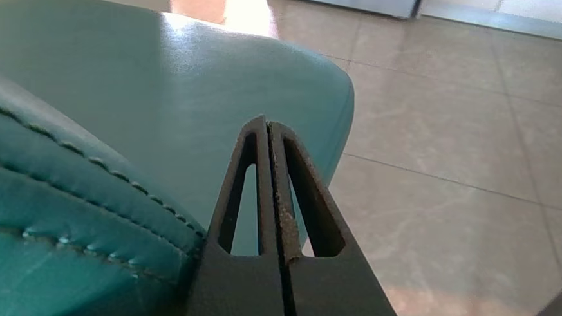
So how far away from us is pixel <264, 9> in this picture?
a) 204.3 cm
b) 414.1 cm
a)
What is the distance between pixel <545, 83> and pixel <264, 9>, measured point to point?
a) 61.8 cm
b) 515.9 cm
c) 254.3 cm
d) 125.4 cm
d)
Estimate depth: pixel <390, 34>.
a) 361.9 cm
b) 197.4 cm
b)
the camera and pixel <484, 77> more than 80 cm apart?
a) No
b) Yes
b)
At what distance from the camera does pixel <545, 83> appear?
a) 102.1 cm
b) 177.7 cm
b)
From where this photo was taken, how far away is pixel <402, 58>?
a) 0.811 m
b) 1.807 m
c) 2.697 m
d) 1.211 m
b)
